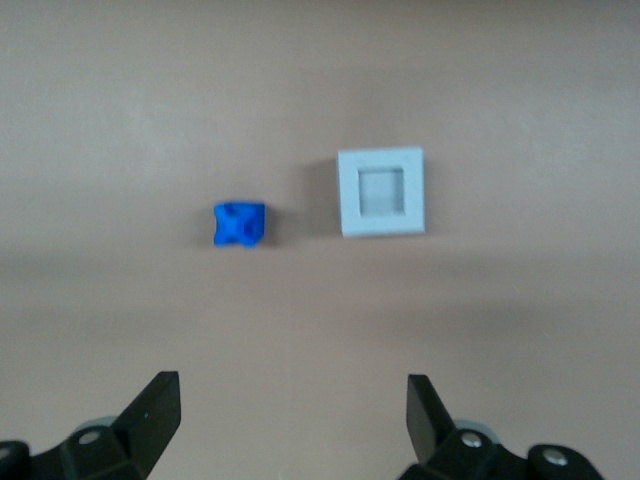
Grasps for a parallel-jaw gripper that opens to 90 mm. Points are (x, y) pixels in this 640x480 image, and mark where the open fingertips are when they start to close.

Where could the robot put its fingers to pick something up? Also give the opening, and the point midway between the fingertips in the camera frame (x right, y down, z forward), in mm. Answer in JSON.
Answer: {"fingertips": [[210, 221], [267, 226]], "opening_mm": 64, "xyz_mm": [-96, -18, 434]}

